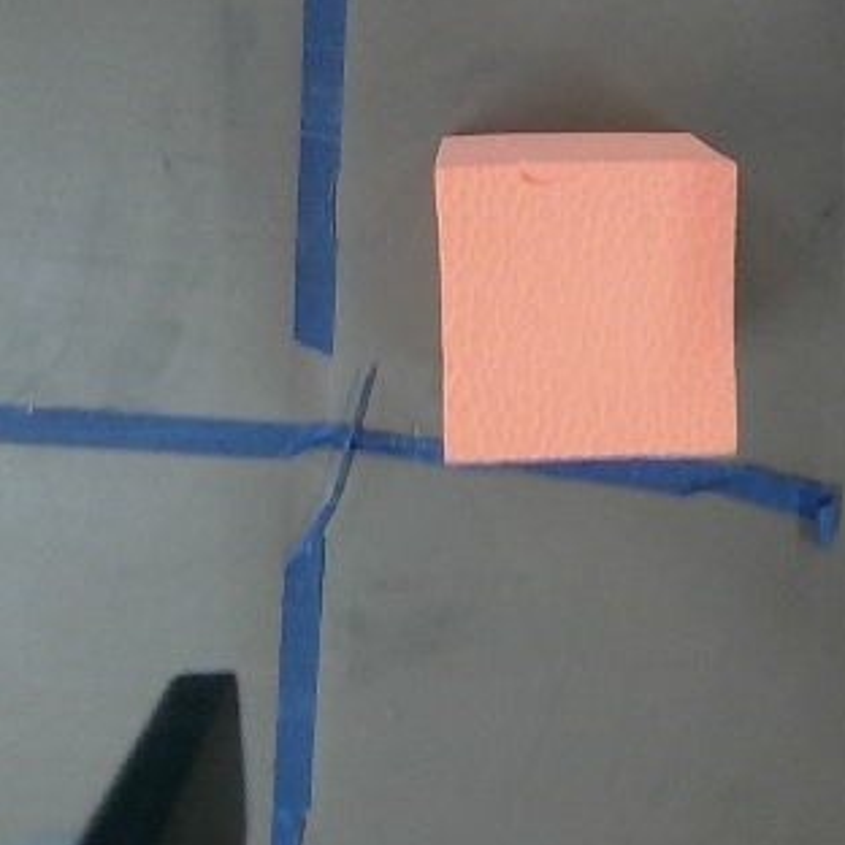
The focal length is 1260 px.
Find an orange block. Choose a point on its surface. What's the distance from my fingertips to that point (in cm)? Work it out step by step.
Where the fingertips would meet: at (616, 695), depth ~ 16.0 cm
Orange block: at (586, 245), depth ~ 24.4 cm
Forward = object depth - fingertip depth = 24.4 - 16.0 = 8.4 cm
Right of the fingertips ~ 0.0 cm
Down from the fingertips ~ -5.7 cm
Straight-line distance = sqrt(forward**2 + right**2 + down**2) = sqrt(8.4**2 + 0.0**2 + (-5.7)**2) = 10.2 cm
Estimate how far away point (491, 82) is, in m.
0.30
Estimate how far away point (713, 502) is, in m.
0.32
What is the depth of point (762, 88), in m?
0.30
